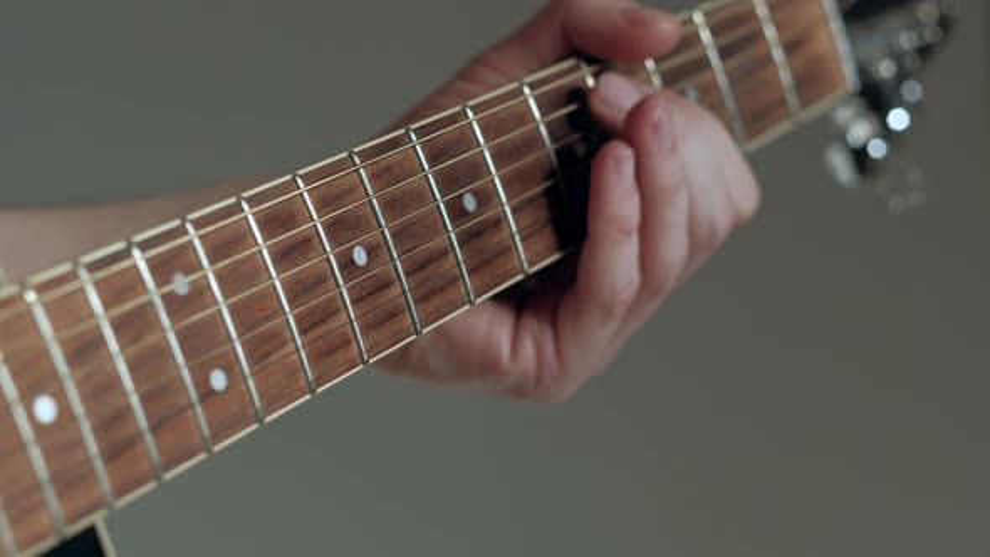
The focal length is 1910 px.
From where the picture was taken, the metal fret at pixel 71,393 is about 43.6 centimeters away.
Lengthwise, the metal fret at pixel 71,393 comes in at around 5.2 centimeters.
